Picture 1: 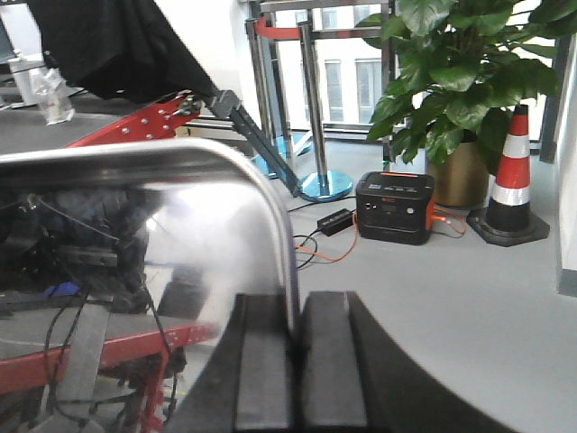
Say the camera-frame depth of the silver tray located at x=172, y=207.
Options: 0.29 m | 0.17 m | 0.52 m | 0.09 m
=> 0.17 m
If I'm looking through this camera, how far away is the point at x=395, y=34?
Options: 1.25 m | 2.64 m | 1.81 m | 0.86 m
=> 1.81 m
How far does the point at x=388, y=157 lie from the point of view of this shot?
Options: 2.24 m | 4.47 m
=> 2.24 m
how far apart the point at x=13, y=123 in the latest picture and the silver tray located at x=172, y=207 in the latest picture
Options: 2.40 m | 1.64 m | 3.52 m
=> 1.64 m
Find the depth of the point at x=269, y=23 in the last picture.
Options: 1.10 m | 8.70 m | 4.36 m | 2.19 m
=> 2.19 m
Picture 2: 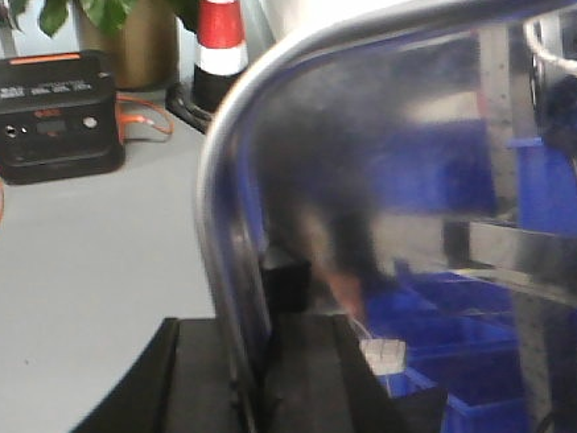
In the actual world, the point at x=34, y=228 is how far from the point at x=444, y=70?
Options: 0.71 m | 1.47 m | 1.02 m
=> 1.47 m
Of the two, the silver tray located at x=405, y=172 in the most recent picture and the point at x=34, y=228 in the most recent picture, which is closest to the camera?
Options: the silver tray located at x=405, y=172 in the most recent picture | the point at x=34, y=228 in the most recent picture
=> the silver tray located at x=405, y=172 in the most recent picture
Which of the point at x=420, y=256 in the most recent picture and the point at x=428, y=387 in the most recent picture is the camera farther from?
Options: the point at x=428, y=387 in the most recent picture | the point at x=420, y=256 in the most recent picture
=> the point at x=428, y=387 in the most recent picture
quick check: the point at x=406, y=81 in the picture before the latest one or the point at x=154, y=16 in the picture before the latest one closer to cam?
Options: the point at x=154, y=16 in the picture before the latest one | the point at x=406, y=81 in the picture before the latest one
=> the point at x=154, y=16 in the picture before the latest one
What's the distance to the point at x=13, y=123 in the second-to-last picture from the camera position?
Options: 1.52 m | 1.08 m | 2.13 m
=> 1.52 m
